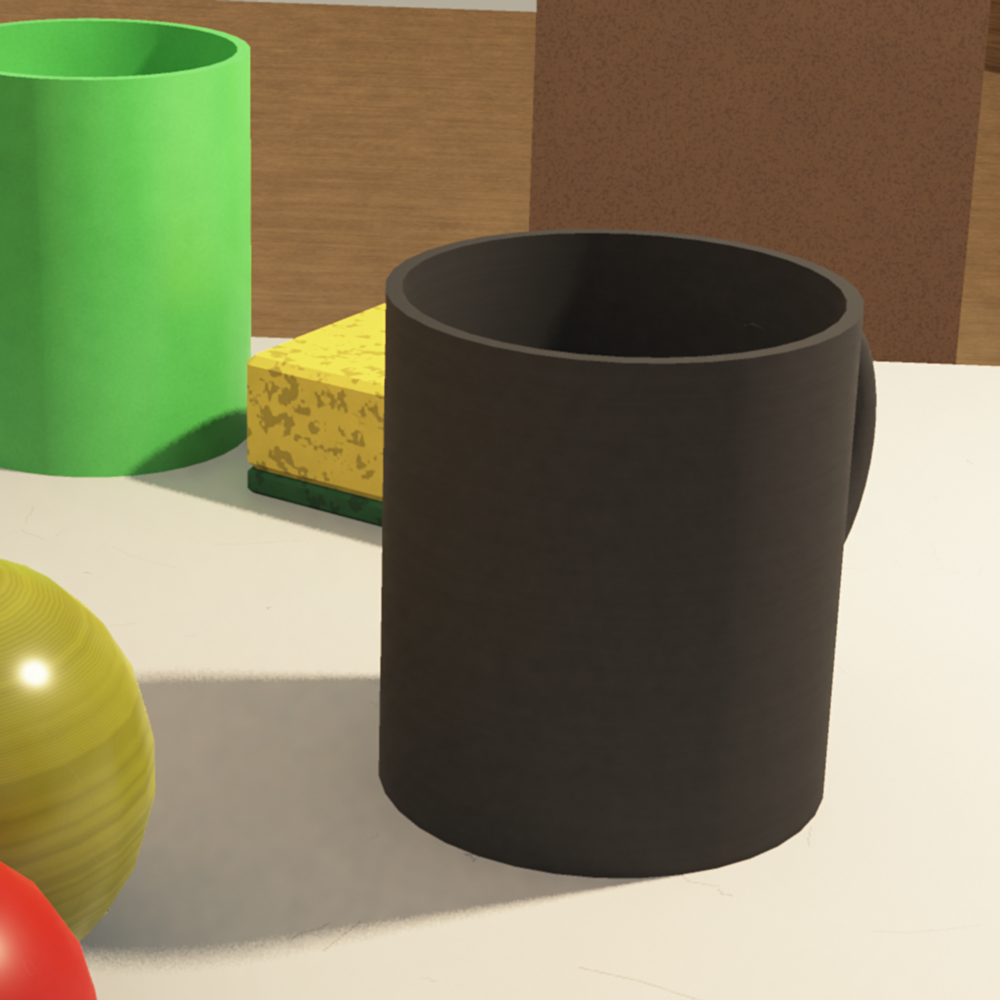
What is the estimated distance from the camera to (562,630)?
438 millimetres

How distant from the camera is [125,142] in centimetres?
60.6

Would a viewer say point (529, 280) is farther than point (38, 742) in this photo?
Yes

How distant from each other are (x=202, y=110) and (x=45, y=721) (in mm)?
264

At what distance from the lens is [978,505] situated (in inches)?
24.94

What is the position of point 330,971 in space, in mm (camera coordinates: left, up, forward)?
(28, -77, 422)

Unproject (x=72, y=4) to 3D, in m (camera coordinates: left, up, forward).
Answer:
(0.788, 0.913, 4.768)

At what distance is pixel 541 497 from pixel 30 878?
4.20 inches

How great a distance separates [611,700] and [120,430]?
22.5cm

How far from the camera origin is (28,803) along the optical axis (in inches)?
14.93

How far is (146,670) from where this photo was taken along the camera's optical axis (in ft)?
1.736

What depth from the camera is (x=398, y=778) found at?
0.473 metres

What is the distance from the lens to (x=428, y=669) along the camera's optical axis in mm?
456

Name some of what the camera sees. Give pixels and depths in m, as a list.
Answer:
- mug (615, 544): 0.431 m

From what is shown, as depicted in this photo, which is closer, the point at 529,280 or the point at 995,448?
the point at 529,280

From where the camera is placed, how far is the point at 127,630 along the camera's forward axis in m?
0.548

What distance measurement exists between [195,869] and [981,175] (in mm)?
3382

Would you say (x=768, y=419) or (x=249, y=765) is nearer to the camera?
(x=768, y=419)
